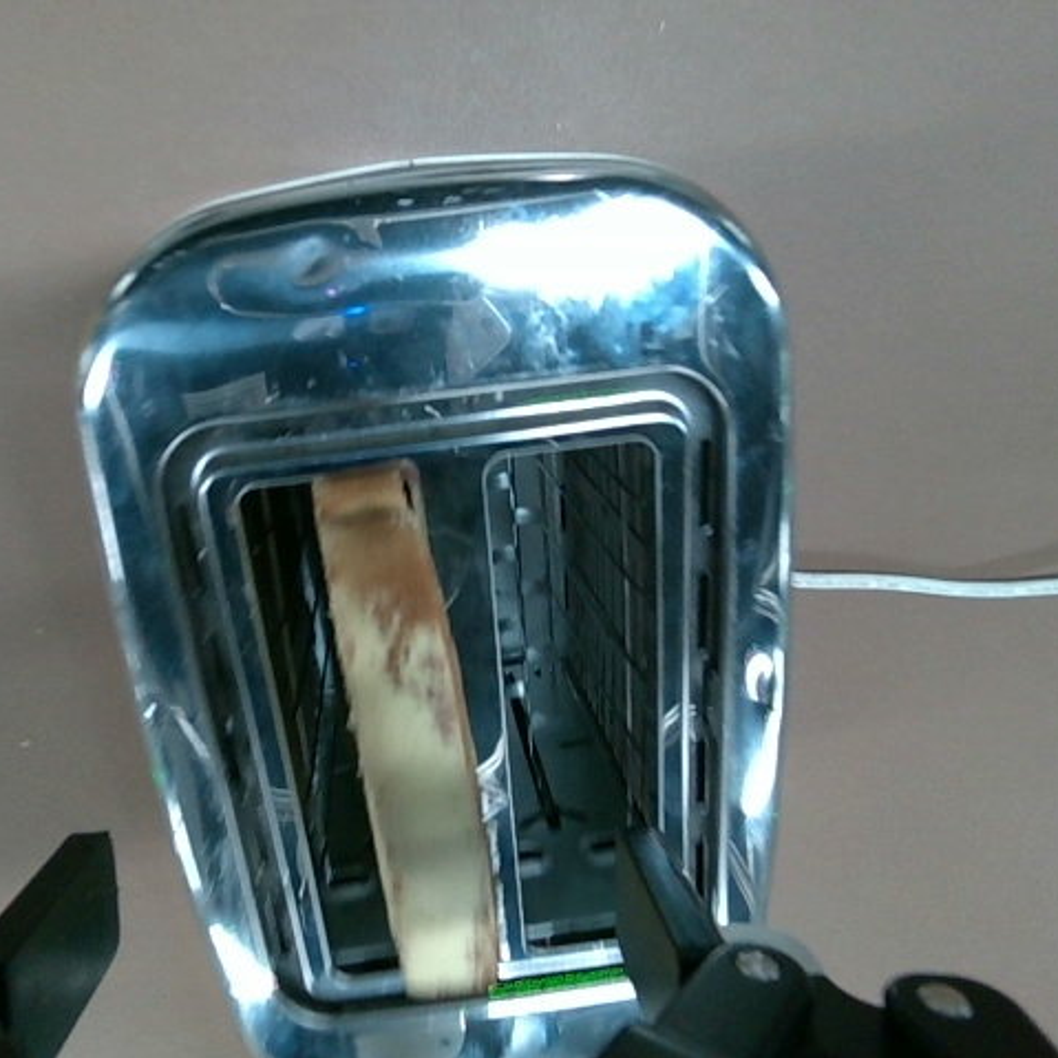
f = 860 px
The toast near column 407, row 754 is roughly 21 mm across.
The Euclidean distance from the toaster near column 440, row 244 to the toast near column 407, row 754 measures 94 mm.
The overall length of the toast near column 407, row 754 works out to 104 mm.
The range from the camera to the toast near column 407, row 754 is 150 mm.
